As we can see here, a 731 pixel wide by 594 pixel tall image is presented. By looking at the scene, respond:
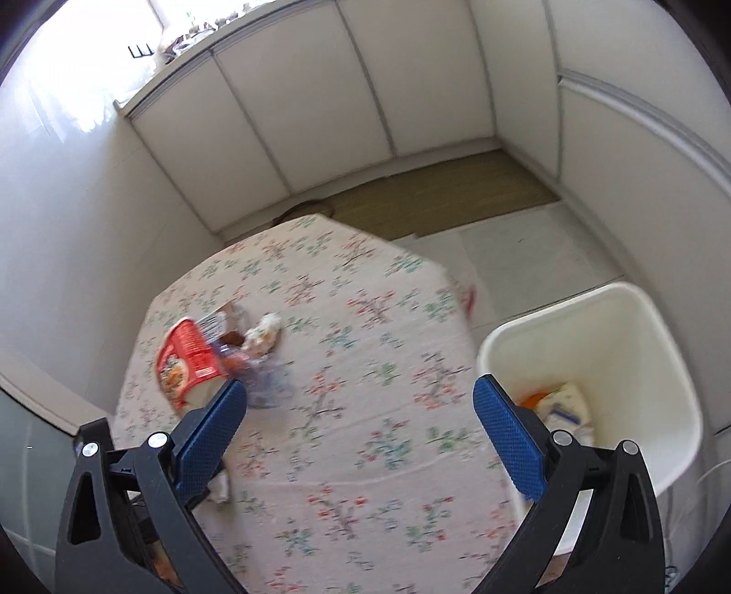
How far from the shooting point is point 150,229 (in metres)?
0.721

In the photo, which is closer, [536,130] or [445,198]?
[536,130]

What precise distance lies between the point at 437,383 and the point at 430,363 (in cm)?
2.1

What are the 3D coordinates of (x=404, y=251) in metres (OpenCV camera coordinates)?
(0.059, -0.067, 0.365)

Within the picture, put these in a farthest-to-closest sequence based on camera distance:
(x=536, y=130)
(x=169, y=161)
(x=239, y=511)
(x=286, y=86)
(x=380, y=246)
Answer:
(x=169, y=161) → (x=286, y=86) → (x=536, y=130) → (x=380, y=246) → (x=239, y=511)

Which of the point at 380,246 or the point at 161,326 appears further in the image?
the point at 161,326

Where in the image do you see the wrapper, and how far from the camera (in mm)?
(270,379), 265 mm

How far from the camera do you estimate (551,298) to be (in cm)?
50.8

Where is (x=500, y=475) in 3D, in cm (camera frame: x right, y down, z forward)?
(11.0, 13.7, 17.1)

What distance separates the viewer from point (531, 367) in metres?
0.289

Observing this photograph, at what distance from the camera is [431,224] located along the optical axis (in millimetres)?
764

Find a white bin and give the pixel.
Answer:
(640, 320)

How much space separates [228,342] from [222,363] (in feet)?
0.282

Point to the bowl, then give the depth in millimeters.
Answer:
(188, 357), 254 millimeters

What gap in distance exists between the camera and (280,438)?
0.840 ft

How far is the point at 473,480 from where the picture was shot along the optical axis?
177mm

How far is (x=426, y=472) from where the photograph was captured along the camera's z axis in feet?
0.642

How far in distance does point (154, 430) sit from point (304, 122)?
912 mm

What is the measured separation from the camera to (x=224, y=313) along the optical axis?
344 mm

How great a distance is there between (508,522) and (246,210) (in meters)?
1.160
